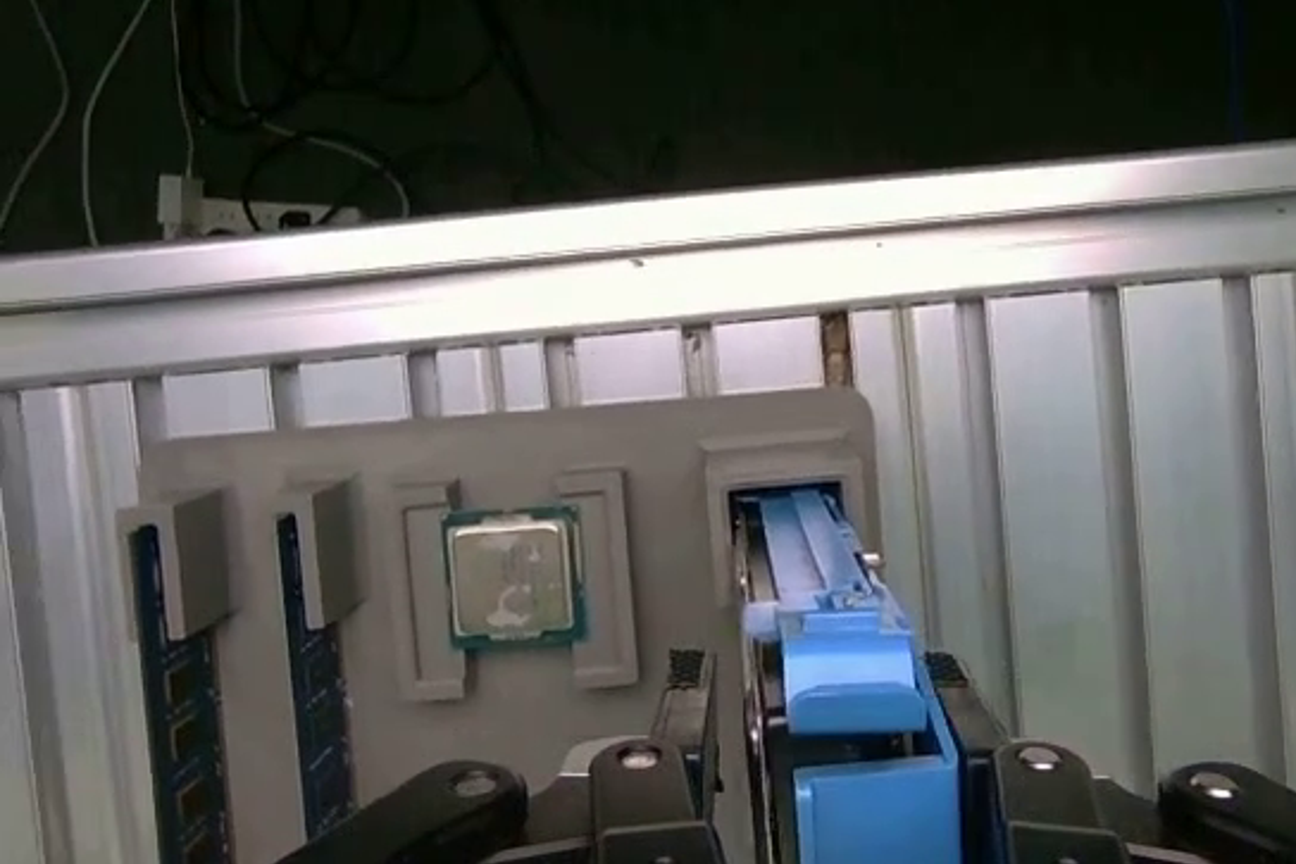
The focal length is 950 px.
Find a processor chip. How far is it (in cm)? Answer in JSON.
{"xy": [515, 591], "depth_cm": 25.4}
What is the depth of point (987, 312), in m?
0.28
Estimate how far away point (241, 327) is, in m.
0.27
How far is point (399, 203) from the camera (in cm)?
109.5
